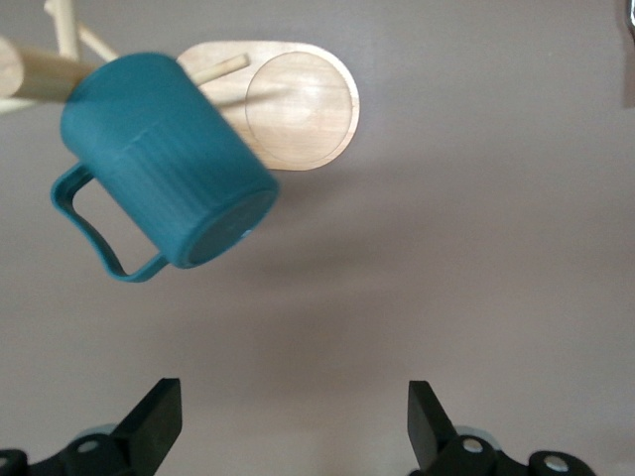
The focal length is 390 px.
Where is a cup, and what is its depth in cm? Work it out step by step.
Pixel: (144, 134)
Opposite edges: (76, 88), (216, 255)
Apparent span = sqrt((216 - 76)^2 + (255 - 88)^2) = 218 px
Actual span ≈ 11.0 cm
Distance = focal length * actual span / apparent span = 390 * 11.0 / 218 = 19.7 cm
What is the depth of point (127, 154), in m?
0.19
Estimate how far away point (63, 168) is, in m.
0.45
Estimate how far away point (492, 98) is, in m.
0.44
